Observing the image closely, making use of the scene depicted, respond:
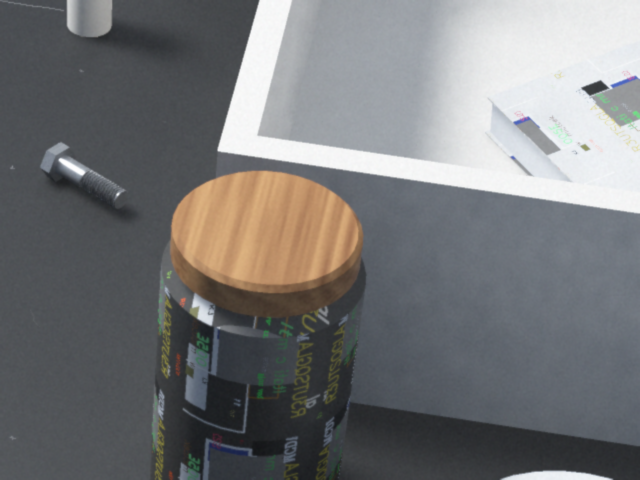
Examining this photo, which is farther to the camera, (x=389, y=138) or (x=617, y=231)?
(x=389, y=138)

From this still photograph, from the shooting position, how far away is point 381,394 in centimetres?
84.0

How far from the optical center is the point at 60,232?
0.915 metres

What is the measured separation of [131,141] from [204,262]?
11.43 inches

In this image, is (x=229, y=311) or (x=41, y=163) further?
(x=41, y=163)

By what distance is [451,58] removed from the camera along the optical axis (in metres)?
1.050

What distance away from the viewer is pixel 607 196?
2.534ft

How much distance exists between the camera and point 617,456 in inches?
32.84

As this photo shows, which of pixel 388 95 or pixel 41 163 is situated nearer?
pixel 41 163

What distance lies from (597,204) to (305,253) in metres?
0.130

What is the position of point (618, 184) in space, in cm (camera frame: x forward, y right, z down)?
(93.4, 13.9, -2.6)

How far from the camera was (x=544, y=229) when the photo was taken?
776mm

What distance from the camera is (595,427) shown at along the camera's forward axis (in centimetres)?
83.7

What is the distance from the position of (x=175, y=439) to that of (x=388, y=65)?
0.349 m

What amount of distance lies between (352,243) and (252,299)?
4.4 centimetres

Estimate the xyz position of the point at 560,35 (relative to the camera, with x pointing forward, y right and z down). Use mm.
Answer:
(1077, 129, -109)

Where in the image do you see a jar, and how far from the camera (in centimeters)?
(257, 331), 69.6 centimeters

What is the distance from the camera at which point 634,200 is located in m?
0.772
